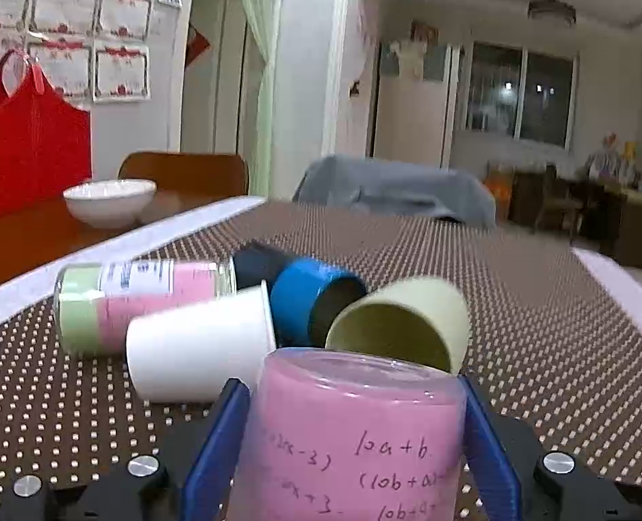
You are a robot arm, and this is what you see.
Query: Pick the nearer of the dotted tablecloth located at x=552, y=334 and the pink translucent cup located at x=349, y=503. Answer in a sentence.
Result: The pink translucent cup sits closer.
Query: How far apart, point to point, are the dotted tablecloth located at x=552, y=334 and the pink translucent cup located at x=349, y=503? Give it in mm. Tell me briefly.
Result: 339 mm or so.
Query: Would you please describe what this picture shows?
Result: A gripper with blue-padded fingers is around a pink container with handwriting on it, in front of several cups and containers lying on a patterned brown tablecloth in a room with a window in the background.
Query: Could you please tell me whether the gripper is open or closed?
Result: Open, around a pink container
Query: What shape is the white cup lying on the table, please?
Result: A tapered cylinder
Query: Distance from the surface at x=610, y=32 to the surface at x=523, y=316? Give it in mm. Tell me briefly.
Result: Roughly 5223 mm in a straight line.
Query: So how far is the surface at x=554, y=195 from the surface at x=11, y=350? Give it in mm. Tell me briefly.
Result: Around 4833 mm, point to point.
